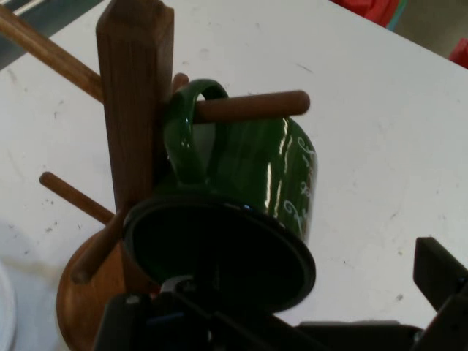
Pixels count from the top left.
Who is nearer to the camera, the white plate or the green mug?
green mug
